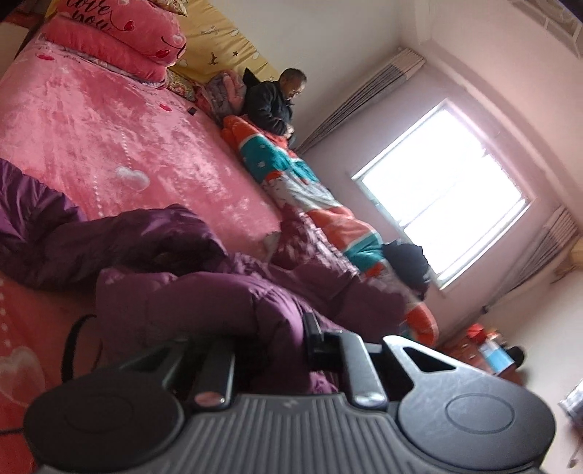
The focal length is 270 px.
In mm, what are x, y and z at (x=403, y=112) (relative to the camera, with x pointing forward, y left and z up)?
(2183, -1079, 1375)

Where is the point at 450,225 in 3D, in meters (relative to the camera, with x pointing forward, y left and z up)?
(2.082, -1.400, 0.271)

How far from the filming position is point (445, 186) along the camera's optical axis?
2.099 meters

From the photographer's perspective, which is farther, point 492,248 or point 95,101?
point 492,248

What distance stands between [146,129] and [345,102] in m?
2.216

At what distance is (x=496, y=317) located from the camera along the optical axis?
171.6 centimetres

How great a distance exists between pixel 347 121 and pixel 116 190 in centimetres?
249.9

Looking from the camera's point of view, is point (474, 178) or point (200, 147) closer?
point (200, 147)

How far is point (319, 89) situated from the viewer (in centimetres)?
214.2

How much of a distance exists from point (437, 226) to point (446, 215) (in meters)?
0.135

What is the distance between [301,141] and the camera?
250.3 cm

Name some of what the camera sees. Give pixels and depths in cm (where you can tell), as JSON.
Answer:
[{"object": "pink plush bedspread", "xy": [120, 127], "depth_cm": 53.0}, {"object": "padded purple quilted coat", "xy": [204, 291]}]

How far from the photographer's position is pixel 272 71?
1.680 m

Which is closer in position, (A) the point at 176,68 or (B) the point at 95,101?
(B) the point at 95,101

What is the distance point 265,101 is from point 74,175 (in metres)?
1.306

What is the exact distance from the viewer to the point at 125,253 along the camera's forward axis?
218 mm

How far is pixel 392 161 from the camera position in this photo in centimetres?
231.6

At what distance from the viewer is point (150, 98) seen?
31.82 inches
